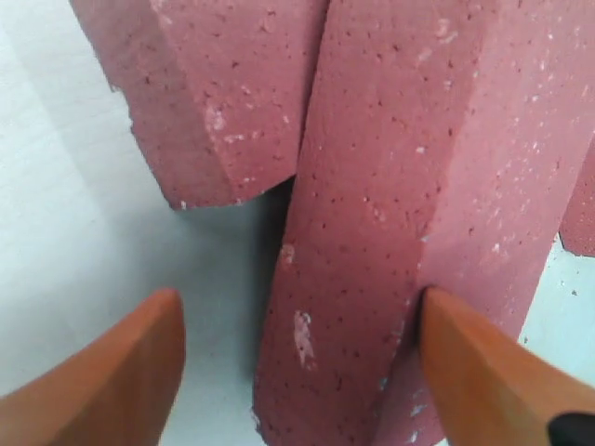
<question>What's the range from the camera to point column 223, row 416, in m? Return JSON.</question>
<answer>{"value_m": 0.18}</answer>
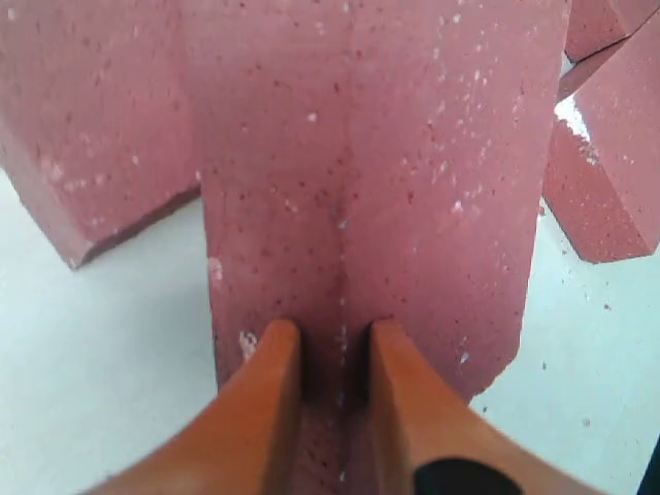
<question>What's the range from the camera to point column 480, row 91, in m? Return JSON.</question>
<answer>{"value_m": 0.12}</answer>
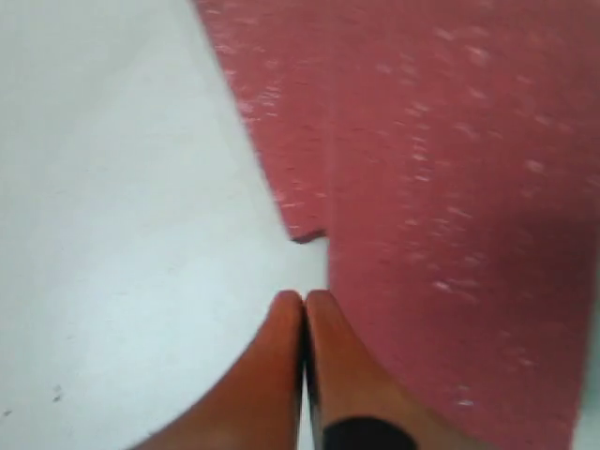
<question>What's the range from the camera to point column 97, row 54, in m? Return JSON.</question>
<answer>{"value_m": 0.33}</answer>
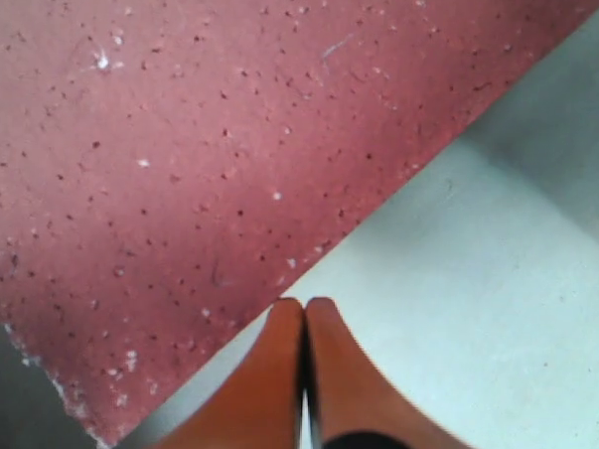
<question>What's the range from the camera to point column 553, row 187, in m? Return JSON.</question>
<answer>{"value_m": 0.17}</answer>
